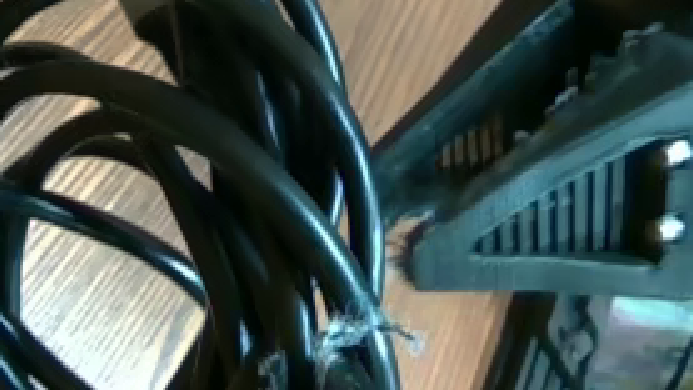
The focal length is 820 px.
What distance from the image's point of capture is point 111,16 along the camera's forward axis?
10.24 inches

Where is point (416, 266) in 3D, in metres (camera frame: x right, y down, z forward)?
(0.015, 0.015, 0.180)

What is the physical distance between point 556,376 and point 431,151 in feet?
1.01

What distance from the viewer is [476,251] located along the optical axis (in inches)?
7.32

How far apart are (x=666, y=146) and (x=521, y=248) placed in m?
0.04

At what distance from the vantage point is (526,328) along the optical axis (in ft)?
1.54

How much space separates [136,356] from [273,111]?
187mm

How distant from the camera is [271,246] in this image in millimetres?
109

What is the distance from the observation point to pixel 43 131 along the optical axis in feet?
0.80

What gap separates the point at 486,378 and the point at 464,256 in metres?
0.29

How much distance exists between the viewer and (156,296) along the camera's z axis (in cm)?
28.0

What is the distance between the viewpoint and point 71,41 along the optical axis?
0.25m

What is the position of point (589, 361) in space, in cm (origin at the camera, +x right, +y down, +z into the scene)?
(13.7, 9.3, 48.0)

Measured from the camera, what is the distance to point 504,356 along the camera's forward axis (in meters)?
0.47

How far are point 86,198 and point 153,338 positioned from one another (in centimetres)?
5.5

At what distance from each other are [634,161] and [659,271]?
0.098 ft

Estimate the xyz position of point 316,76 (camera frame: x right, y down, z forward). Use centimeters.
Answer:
(-0.4, -1.5, 10.4)

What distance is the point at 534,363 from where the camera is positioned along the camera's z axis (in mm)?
463
